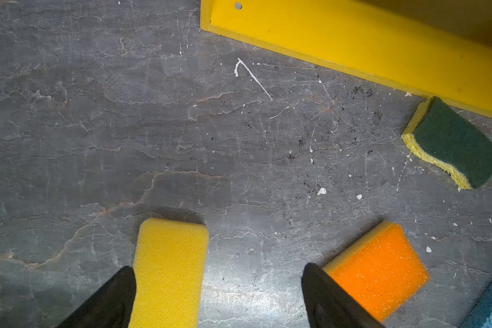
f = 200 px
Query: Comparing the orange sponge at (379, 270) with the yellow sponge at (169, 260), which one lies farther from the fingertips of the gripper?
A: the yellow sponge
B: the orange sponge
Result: B
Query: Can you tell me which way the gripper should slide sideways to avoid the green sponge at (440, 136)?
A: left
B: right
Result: A
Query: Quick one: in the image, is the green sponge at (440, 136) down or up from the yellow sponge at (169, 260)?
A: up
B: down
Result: A
